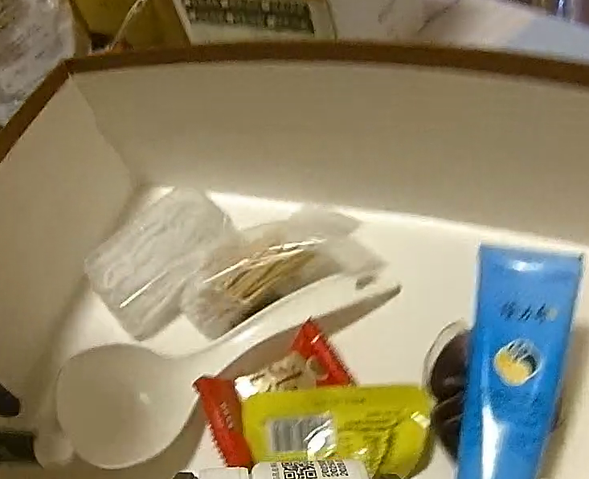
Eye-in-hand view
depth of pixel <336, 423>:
24.3 cm.
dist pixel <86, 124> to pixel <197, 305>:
14.0 cm.
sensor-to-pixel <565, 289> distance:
22.5 cm.
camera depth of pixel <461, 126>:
26.9 cm.
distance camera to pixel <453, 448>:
23.1 cm.
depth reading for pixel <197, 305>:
31.3 cm.
